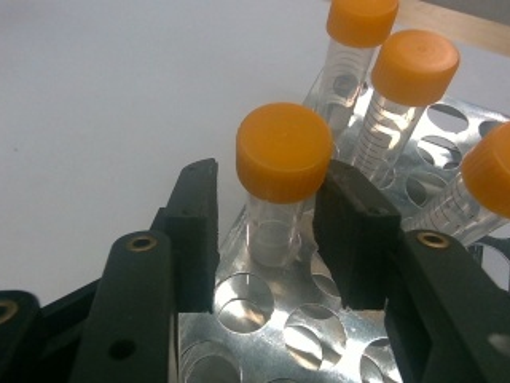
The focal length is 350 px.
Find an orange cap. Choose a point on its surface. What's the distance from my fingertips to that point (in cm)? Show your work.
Where the fingertips would meet: at (268, 218), depth: about 11.2 cm
Orange cap: at (282, 131), depth: about 7.3 cm
Forward = object depth - fingertip depth = 7.3 - 11.2 = -3.9 cm
Right of the fingertips: about 0.0 cm
Down from the fingertips: about -2.1 cm
Distance = sqrt(forward^2 + right^2 + down^2) = sqrt((-3.9)^2 + 0.0^2 + (-2.1)^2) = 4.4 cm
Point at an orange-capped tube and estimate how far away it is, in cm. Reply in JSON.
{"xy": [419, 58], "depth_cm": 9.1}
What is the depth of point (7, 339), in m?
0.05
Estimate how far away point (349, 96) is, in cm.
13.4
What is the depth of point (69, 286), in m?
0.18
